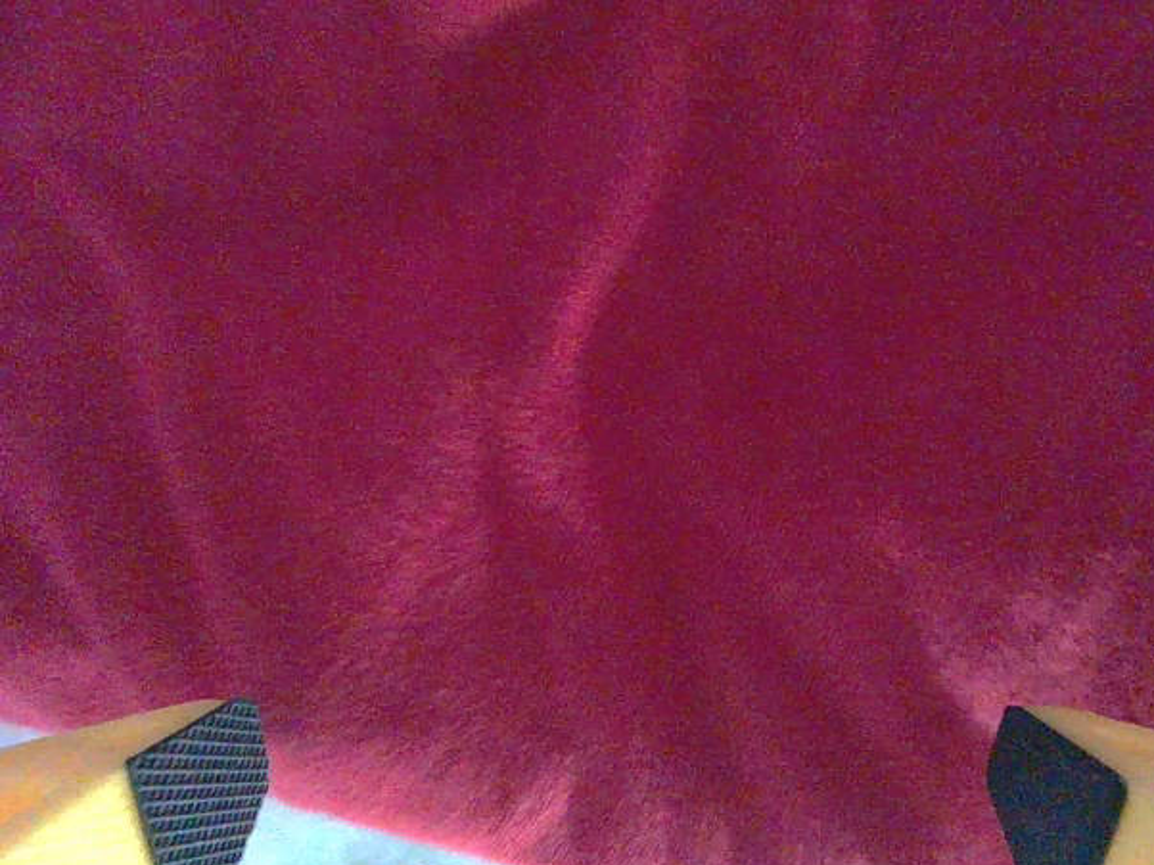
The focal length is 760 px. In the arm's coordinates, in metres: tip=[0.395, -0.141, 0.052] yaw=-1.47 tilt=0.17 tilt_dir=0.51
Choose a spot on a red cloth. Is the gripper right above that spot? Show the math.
Red cloth: pixel (637, 413)
Spot straight below the gripper: (636, 575)
Gap right in the image ≈ 0.000 m
Gap up in the image ≈ 0.027 m
Image right, in the arm's axes = (cos(yaw), sin(yaw)) = (cos(-1.47), sin(-1.47)) = (0.101, -0.995)
Image up, in the arm's axes = (-sin(yaw), cos(yaw)) = (0.995, 0.101)
Move = gap right × image right + gap up × image up = 0.000 × (0.101, -0.995) + 0.027 × (0.995, 0.101) = (0.027, 0.003) m
New position = tip + move = (0.395, -0.141) + (0.027, 0.003) = (0.422, -0.138) m
Distance to move = √(0.027² + 0.003²) = 0.027 m
Lined up (within 0.02 m)? 0.027 ≥ 0.02, so no
